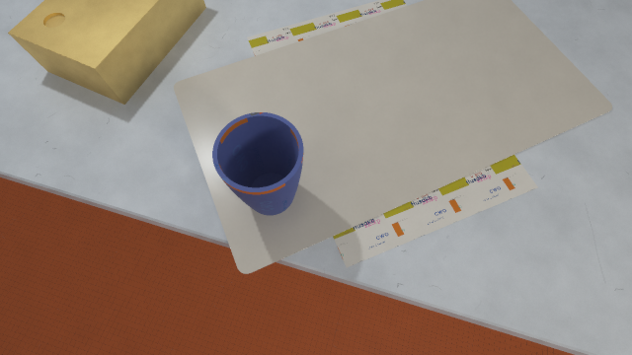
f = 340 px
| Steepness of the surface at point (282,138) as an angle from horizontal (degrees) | 85 |
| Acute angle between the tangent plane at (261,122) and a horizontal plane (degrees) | 87 |
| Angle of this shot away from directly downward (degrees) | 24 |
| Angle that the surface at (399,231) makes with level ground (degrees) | 0 |
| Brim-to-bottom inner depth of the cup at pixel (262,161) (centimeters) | 8.5 |
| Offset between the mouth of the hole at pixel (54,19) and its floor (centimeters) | 0.3 |
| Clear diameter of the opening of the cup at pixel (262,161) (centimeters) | 6.0 |
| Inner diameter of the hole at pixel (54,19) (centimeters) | 2.1 |
